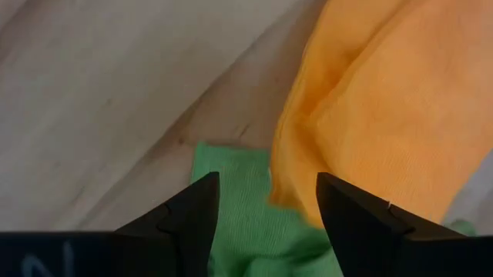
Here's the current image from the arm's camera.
The side-to-side move that centers the gripper on the orange microfiber towel near (386, 121) is 73 millimetres right.
Along the gripper's pointing direction, the orange microfiber towel near (386, 121) lies ahead of the fingertips by 48 millimetres.
The gap from the gripper tips to the green towel near (267, 245) is around 62 millimetres.
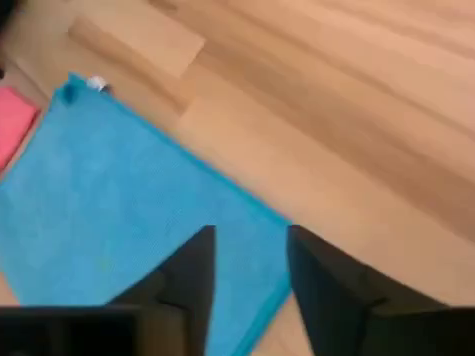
The side-to-side move that centers the gripper on the cloth near (106, 195) is 115 millimetres left.
Along the gripper's pointing direction, the cloth near (106, 195) lies ahead of the fingertips by 164 millimetres.
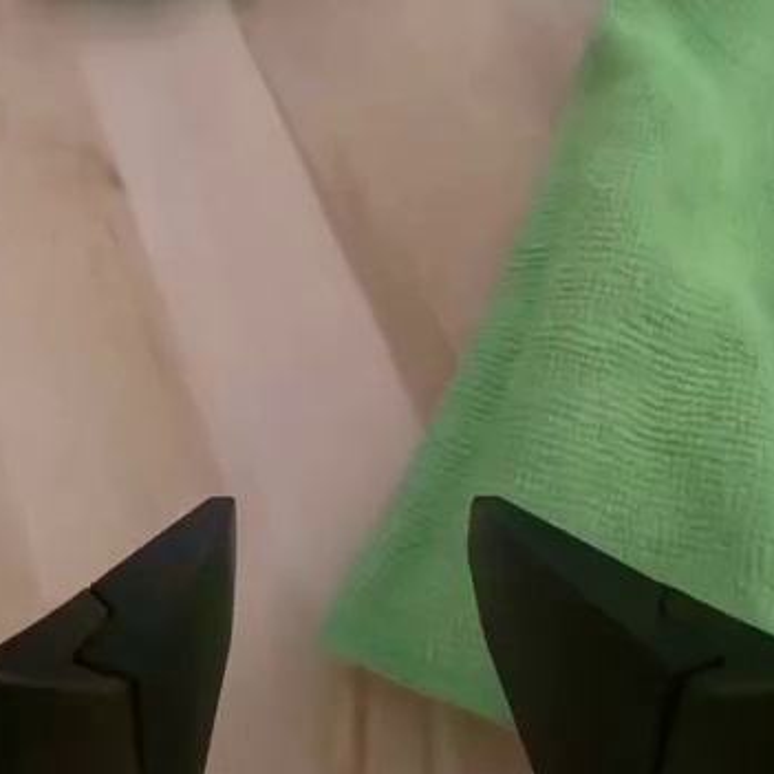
The side-to-side move that centers the gripper on the green towel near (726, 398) is 73 millimetres right.
Along the gripper's pointing direction, the green towel lies ahead of the fingertips by 34 millimetres.
